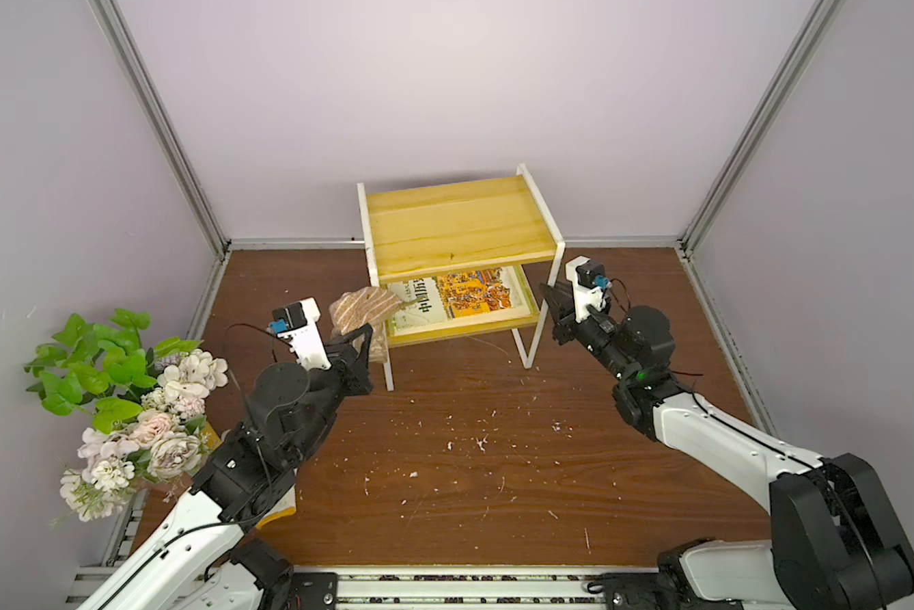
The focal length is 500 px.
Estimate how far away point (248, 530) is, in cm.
52.5
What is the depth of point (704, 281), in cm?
121.9
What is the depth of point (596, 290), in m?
0.70
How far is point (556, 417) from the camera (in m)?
0.94
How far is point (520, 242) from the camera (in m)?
0.78
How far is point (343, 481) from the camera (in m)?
0.87
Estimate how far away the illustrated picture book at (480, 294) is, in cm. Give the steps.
Real size ~ 14.8 cm
Edges: (440, 297), (519, 291)
Size in pixels = sqrt((519 - 440)**2 + (297 - 291)**2) = 79 px
Distance from the camera = focal length * real size / size in pixels = 500 * 14.8 / 79 = 93.7 cm
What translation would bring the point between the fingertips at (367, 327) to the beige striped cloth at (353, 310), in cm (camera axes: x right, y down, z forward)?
-1.5, -2.6, -2.7
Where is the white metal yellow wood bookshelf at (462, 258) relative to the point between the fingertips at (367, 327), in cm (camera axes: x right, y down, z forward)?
13.9, -10.0, 4.8
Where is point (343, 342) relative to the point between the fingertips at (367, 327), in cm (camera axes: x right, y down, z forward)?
-2.2, 1.5, -6.6
